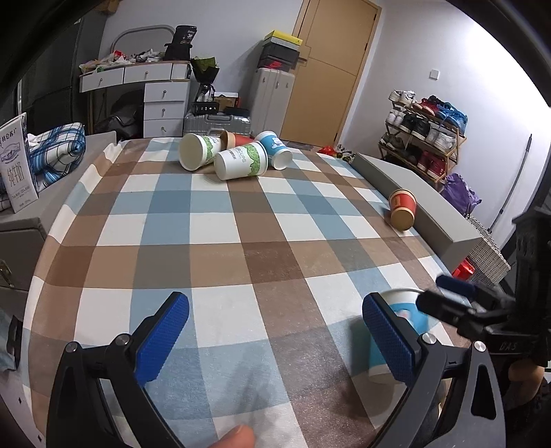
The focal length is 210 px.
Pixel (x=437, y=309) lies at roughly 11.1cm from the camera.
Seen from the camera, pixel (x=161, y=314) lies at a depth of 8.2cm.
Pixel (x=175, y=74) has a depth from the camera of 107.7cm.
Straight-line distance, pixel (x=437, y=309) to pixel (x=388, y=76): 239.6cm.
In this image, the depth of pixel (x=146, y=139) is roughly 44.6cm.
